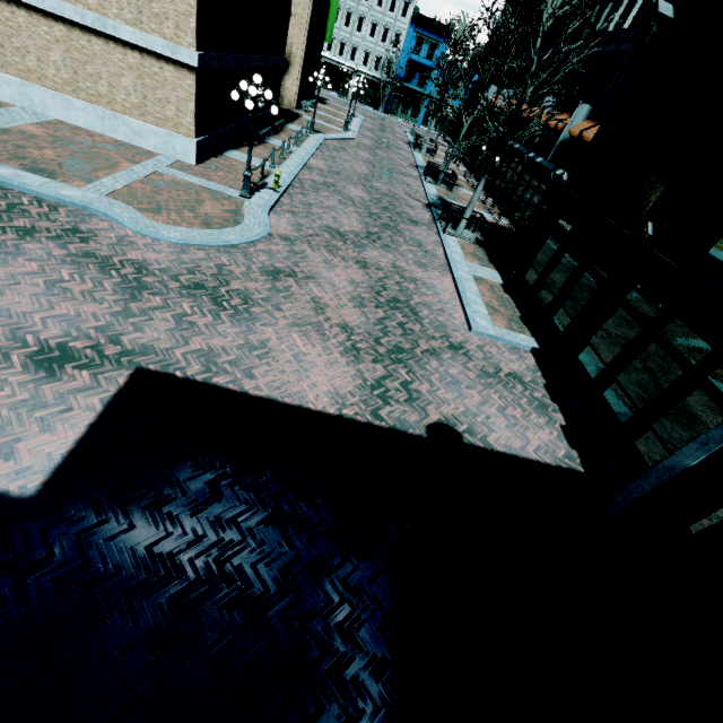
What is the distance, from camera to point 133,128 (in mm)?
13492

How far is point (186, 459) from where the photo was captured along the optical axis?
17.9 ft

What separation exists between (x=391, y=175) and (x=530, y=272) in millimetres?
14213

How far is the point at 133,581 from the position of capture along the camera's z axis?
4.20 m

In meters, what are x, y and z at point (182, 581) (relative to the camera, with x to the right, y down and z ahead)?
(-2.15, 2.64, 4.34)

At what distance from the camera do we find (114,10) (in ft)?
37.9

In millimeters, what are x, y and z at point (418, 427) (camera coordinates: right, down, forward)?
(1176, 1363, 7453)

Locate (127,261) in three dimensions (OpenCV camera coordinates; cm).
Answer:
(-556, -237, 858)

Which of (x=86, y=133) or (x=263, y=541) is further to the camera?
(x=86, y=133)

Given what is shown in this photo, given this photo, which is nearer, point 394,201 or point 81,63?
point 81,63

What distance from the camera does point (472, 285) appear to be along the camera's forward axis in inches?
539

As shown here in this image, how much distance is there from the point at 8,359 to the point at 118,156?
10.3 metres

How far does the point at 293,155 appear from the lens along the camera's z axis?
19.6 meters

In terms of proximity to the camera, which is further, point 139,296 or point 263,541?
point 139,296

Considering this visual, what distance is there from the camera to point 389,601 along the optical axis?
486cm

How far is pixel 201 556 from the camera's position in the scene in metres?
4.59

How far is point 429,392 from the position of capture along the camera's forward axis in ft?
27.6

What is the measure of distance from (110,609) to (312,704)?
2428mm

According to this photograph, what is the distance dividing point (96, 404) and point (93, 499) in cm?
163

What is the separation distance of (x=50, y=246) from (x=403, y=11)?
57143 millimetres

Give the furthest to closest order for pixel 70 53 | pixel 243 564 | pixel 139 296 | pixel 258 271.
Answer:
pixel 70 53, pixel 258 271, pixel 139 296, pixel 243 564

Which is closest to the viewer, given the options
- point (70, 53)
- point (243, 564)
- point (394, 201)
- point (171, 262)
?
point (243, 564)

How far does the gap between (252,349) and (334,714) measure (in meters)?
5.89
